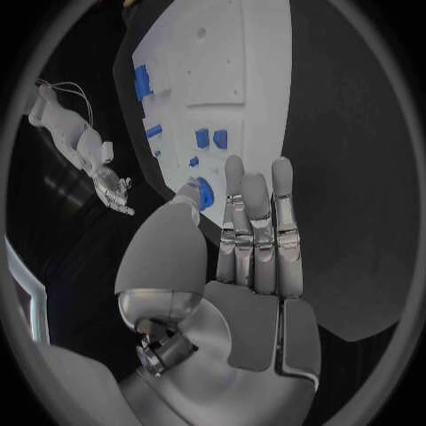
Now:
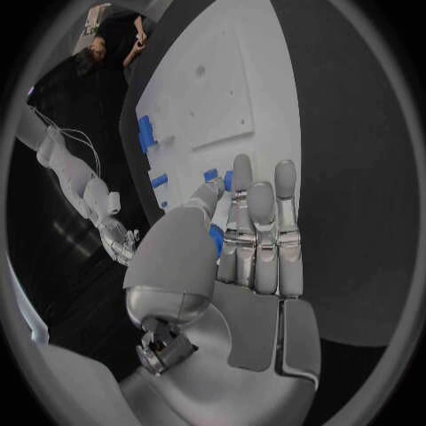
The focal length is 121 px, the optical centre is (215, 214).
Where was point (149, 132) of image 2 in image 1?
[145, 82]
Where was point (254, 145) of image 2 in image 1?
[244, 115]
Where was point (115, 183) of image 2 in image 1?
[107, 129]
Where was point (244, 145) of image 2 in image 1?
[235, 113]
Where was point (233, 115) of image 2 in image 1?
[228, 84]
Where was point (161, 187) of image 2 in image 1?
[155, 137]
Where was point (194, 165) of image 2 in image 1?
[188, 121]
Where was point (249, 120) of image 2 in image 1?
[242, 92]
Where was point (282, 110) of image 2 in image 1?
[275, 90]
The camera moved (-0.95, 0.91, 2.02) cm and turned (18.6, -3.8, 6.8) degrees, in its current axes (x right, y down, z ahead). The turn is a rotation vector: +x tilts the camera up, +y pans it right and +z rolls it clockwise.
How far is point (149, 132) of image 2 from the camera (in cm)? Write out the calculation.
Same point in image 1: (145, 82)
Lens distortion: too large to triangulate
Estimated depth ~ 22.9 cm
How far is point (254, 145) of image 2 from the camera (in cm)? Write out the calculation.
Same point in image 1: (244, 115)
Lens distortion: too large to triangulate
Estimated depth ~ 12.4 cm
